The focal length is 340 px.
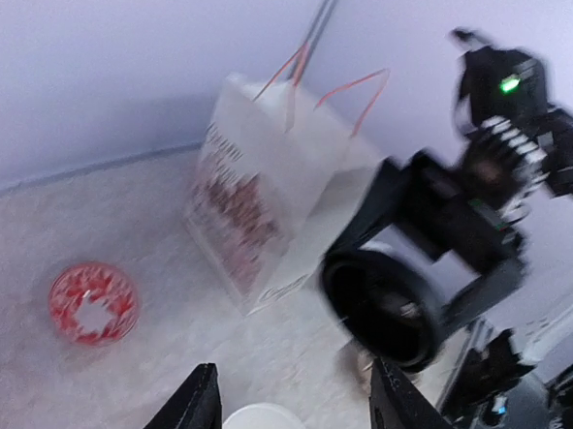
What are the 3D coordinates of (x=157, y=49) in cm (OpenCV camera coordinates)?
(-22.7, -28.7, 52.3)

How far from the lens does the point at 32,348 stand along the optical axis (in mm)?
317

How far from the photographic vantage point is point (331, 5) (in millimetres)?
713

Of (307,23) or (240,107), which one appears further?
(307,23)

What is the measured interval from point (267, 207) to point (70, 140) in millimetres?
396

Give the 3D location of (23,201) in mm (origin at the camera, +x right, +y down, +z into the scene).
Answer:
(-435, -19, 451)

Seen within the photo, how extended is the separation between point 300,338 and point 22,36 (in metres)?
0.60

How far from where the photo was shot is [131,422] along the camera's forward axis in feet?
1.03

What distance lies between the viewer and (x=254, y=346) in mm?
457

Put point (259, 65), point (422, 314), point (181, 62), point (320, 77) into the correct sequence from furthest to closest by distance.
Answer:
1. point (320, 77)
2. point (259, 65)
3. point (181, 62)
4. point (422, 314)

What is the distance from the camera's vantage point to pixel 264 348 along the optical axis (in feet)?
1.51

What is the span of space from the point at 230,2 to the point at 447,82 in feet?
1.51

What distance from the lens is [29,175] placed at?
1.615 ft

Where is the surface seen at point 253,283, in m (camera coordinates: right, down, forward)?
(-0.045, 0.094, 0.463)

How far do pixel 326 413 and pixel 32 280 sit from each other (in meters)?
0.45

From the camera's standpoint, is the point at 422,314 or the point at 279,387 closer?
the point at 422,314

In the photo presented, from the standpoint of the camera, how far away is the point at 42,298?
0.37m

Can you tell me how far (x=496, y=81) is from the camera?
20.3 cm

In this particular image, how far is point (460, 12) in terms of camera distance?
1.803 feet

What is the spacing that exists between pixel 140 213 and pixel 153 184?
8.2cm

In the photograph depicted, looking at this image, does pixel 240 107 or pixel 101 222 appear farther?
pixel 101 222

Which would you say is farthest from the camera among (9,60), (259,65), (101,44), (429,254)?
(259,65)

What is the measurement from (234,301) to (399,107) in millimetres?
535
